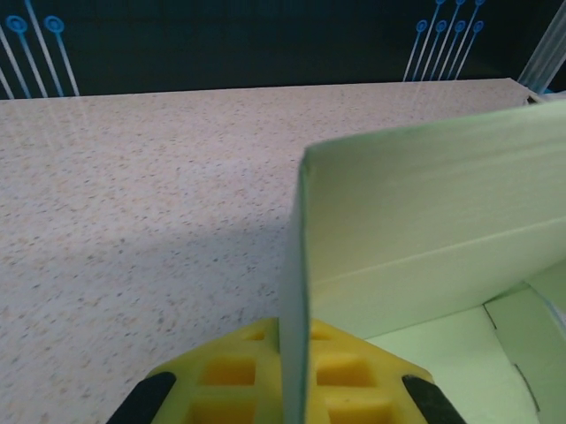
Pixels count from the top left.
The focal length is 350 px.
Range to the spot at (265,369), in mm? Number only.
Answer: 66
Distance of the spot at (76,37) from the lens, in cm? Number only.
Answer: 40.4
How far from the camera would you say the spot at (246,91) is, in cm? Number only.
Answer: 49.8
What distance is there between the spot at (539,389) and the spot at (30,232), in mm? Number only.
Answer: 371
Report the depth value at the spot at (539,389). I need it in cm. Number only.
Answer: 19.0
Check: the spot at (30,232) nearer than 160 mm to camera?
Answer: no
